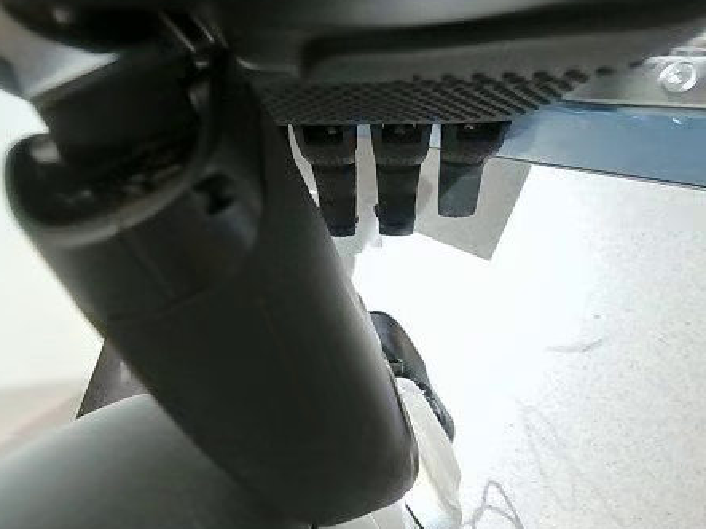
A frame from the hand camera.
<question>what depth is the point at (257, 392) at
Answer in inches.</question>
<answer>About 2.5 in from the camera.</answer>
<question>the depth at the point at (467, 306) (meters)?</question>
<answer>About 0.663 m.</answer>
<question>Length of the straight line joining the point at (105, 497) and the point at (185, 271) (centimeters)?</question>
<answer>It comes to 4.3 cm.</answer>
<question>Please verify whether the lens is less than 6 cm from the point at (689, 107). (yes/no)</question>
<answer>no</answer>
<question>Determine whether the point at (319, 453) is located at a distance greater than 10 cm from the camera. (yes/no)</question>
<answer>no</answer>
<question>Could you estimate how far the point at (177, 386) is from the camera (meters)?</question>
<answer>Depth: 0.060 m.</answer>
